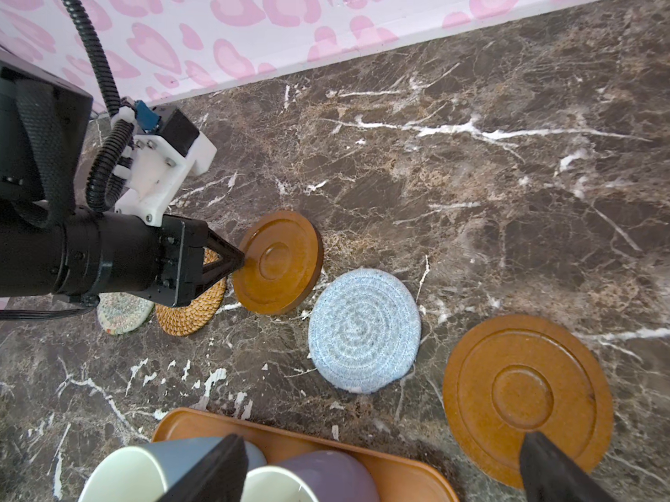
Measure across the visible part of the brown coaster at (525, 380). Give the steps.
Physical span ≈ 10.8 cm
Edges: (447, 417), (605, 379)
Apparent span = √((605 - 447)² + (417 - 379)²) = 163 px
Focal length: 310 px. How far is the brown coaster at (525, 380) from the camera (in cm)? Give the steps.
Depth = focal length · physical span / apparent span = 310 · 10.8 / 163 = 20.5 cm
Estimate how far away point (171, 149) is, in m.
0.25
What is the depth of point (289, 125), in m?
0.40
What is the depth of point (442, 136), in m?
0.31
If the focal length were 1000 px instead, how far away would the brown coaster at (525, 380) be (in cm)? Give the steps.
Depth = focal length · physical span / apparent span = 1000 · 10.8 / 163 = 66.3 cm
